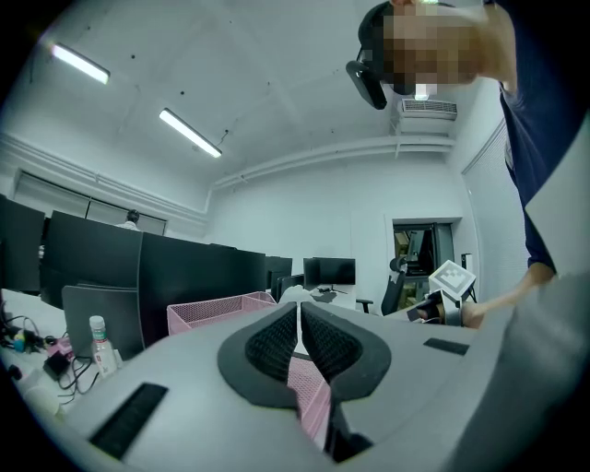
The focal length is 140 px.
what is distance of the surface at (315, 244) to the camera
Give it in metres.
approx. 2.17 m
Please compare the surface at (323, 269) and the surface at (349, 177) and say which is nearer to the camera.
the surface at (323, 269)
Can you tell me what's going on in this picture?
A fisheye view from a gripper with black textured fingers shows a white-walled office with monitors and desks, while a person in a dark blue top leans in from the right.
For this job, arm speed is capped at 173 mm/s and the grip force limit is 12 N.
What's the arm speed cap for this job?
The arm speed is capped at 173 mm/s.
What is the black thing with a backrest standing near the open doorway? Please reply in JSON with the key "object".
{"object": "office chair"}
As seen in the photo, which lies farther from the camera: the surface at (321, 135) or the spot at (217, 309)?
the surface at (321, 135)
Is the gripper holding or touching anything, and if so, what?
The pink mesh basket, it appears
